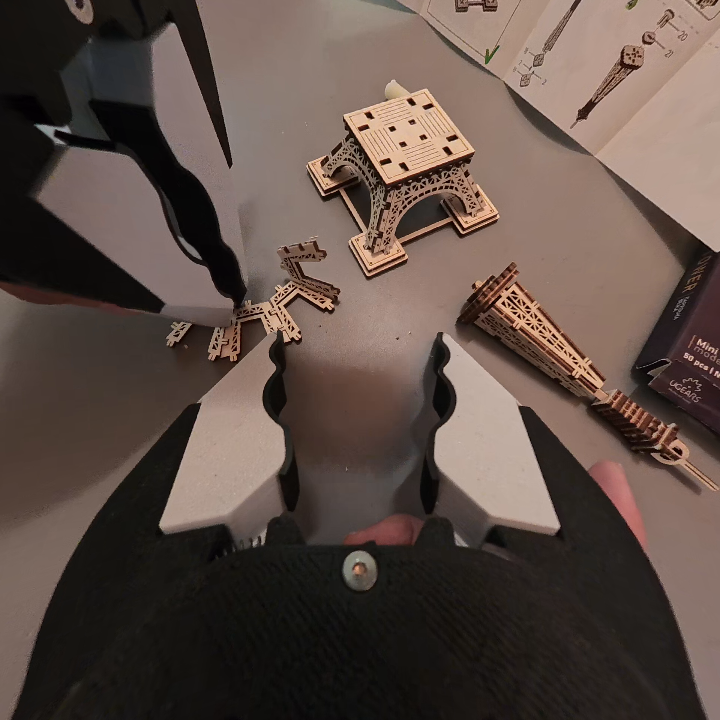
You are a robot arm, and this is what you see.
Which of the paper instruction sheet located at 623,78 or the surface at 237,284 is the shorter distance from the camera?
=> Of the paper instruction sheet located at 623,78 and the surface at 237,284, the one in front from the camera's view is the surface at 237,284.
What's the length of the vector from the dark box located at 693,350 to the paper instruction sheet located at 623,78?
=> Measured in 3D, the distance from the dark box located at 693,350 to the paper instruction sheet located at 623,78 is 150 mm.
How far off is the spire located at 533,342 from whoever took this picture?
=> The spire located at 533,342 has a depth from the camera of 133 mm.
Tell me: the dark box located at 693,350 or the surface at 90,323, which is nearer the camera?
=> Between the surface at 90,323 and the dark box located at 693,350, the nearer to the camera turns out to be the dark box located at 693,350.
